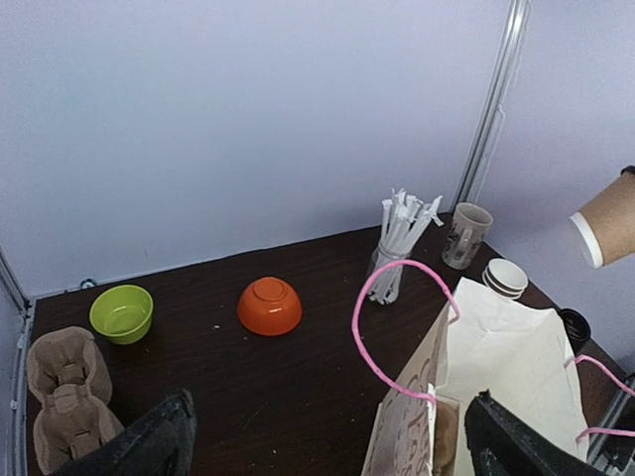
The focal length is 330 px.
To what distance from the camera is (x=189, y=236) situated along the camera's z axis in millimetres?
635

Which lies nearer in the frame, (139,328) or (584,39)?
(139,328)

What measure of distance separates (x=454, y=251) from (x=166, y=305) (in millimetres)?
624

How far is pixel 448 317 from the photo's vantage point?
25.5 centimetres

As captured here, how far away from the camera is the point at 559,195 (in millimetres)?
705

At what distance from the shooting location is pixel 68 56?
340 millimetres

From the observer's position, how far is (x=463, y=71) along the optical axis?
71.1 cm

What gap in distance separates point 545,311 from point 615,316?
1.928ft

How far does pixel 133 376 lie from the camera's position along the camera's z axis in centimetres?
43.2

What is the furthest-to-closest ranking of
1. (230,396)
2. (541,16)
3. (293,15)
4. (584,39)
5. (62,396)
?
1. (541,16)
2. (584,39)
3. (293,15)
4. (230,396)
5. (62,396)

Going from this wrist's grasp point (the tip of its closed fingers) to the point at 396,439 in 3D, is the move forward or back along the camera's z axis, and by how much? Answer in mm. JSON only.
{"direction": "forward", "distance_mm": 200}

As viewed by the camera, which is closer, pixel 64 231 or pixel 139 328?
pixel 139 328

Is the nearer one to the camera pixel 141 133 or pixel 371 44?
pixel 141 133

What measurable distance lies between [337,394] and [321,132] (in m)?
0.487

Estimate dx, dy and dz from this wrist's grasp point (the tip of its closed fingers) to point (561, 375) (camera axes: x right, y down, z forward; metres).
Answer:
(0.212, 0.064, 0.143)

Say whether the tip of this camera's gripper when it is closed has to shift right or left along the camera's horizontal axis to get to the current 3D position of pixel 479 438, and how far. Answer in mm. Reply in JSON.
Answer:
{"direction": "right", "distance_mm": 45}

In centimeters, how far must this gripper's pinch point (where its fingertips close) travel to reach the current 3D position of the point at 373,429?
39.9

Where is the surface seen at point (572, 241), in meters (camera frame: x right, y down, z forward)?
(0.625, -0.016, 0.690)

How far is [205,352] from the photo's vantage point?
0.497m

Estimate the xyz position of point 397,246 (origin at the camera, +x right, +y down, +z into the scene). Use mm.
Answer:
(118, -3, 551)

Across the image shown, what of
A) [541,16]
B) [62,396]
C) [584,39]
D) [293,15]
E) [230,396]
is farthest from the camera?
[541,16]

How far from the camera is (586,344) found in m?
0.599

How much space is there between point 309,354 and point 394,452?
26.5 centimetres

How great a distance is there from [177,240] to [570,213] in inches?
36.14

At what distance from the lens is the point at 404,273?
0.712 m

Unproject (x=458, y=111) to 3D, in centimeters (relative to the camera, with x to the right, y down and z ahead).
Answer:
(34.8, -36.0, 78.5)

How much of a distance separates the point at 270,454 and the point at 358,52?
0.697 metres
